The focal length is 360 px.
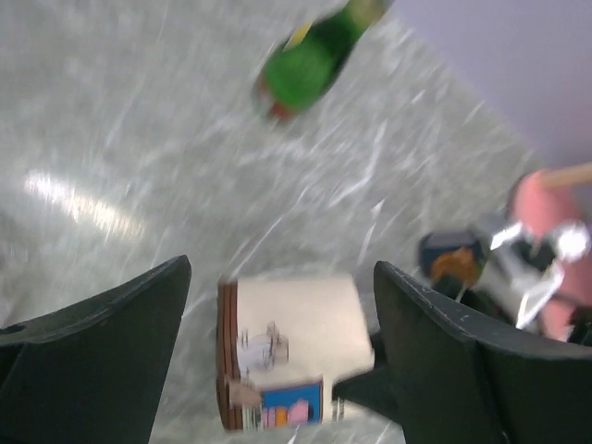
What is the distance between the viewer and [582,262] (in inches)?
25.90

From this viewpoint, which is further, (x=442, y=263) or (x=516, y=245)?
(x=442, y=263)

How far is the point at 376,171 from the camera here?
0.49 meters

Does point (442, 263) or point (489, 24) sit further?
point (489, 24)

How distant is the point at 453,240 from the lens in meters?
0.46

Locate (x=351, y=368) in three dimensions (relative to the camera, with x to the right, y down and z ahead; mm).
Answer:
(42, 106, 265)

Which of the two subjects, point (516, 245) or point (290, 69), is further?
point (290, 69)

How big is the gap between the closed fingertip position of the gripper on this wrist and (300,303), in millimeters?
126

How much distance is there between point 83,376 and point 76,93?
1.104ft

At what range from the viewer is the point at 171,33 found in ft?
1.25

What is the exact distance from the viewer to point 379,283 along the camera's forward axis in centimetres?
13.8

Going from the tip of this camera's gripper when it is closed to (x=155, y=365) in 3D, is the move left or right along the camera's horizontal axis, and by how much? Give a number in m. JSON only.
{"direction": "left", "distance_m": 0.039}

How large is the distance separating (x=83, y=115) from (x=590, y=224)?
2.975 feet

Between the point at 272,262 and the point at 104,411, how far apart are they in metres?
0.32

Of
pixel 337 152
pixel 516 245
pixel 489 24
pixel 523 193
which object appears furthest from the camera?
pixel 523 193

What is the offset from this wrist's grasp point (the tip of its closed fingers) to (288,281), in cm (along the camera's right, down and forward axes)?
(0.1, 2.7, 13.2)

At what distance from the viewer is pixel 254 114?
1.358 feet

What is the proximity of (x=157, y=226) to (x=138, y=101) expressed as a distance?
0.413ft

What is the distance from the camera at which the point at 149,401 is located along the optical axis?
0.11 m

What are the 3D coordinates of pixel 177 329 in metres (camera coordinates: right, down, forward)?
(-0.044, 0.039, 0.134)

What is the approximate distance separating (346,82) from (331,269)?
24.9 centimetres

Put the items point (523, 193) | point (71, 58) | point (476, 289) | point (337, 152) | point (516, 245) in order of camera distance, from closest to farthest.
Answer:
point (516, 245), point (476, 289), point (71, 58), point (337, 152), point (523, 193)

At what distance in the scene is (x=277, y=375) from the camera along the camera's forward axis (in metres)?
0.25

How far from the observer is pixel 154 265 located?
1.141 ft

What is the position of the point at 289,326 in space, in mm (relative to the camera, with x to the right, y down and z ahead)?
(-4, 74, 259)

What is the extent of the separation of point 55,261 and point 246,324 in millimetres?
185

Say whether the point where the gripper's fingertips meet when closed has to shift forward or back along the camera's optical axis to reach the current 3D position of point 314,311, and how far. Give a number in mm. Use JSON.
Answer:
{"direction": "forward", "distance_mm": 118}
